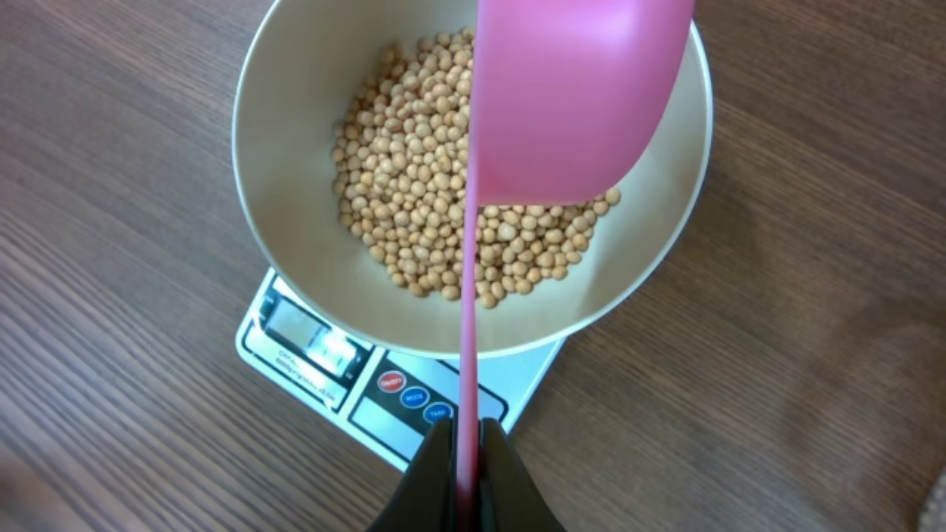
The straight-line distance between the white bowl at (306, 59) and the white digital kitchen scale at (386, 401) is 164 mm.
